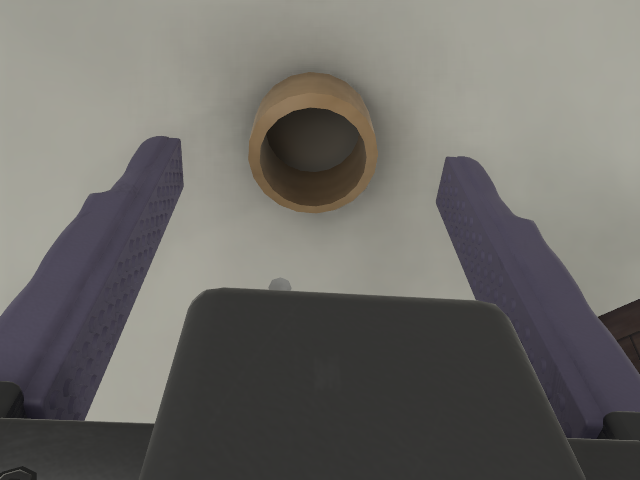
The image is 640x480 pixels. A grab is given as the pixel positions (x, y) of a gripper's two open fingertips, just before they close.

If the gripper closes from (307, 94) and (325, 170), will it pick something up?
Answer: No

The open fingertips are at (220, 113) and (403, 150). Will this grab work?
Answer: Yes

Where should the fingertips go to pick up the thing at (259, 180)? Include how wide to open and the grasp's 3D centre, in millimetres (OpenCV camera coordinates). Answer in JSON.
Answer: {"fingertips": [[225, 136], [402, 132]], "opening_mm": 65, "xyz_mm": [-2, -39, 195]}

